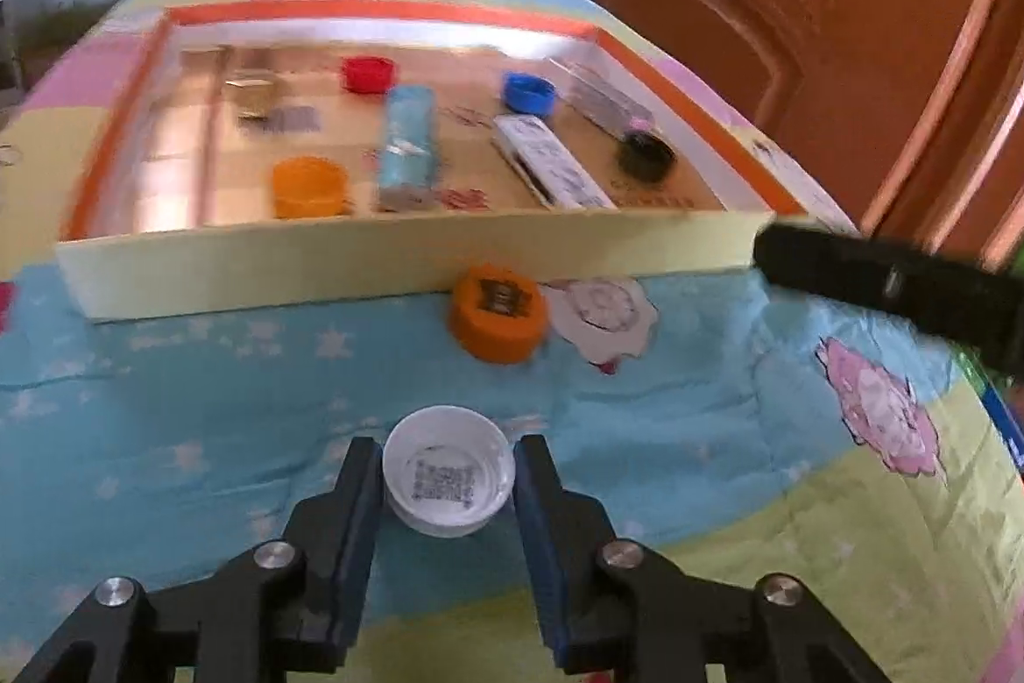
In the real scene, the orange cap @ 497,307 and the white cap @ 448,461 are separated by 5.7cm, point to point.
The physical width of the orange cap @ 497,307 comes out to 3.0cm.
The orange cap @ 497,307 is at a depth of 16.4cm.
